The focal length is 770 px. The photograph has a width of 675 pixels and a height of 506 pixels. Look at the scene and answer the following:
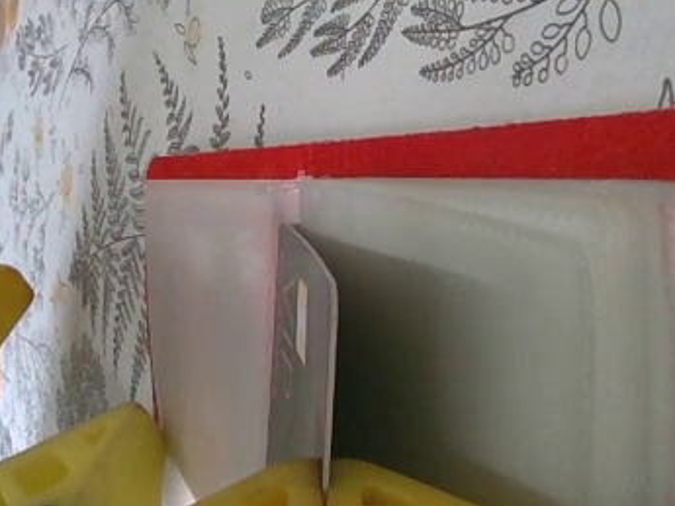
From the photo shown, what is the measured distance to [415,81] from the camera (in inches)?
4.37

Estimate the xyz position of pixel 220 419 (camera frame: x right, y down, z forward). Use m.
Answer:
(-0.024, 0.034, 0.160)

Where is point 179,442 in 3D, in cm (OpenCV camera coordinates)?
(-3.7, 4.4, 18.0)

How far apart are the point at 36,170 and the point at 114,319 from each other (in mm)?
133

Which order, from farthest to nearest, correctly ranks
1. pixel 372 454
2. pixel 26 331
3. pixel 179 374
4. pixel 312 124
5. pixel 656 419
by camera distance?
1. pixel 26 331
2. pixel 179 374
3. pixel 312 124
4. pixel 372 454
5. pixel 656 419

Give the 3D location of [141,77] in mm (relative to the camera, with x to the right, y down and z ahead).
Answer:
(-56, -50, 213)

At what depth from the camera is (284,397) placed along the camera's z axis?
0.415 feet

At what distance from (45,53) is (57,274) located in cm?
9.9

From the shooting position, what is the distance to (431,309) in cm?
9.8

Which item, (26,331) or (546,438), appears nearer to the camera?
(546,438)

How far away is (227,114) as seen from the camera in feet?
0.544

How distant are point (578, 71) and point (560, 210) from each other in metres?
0.018

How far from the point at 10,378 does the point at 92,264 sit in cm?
15.8

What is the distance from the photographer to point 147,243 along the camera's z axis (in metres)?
0.197

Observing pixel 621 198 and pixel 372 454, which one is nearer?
pixel 621 198

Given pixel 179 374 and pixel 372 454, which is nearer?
pixel 372 454

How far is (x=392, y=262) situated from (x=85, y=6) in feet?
0.692

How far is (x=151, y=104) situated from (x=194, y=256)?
59 millimetres

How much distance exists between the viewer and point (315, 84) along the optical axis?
0.134m

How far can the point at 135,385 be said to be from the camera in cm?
21.7

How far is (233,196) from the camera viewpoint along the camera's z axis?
0.491 ft

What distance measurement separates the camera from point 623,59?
0.268ft

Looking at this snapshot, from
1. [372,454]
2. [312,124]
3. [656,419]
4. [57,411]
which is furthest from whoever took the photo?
[57,411]
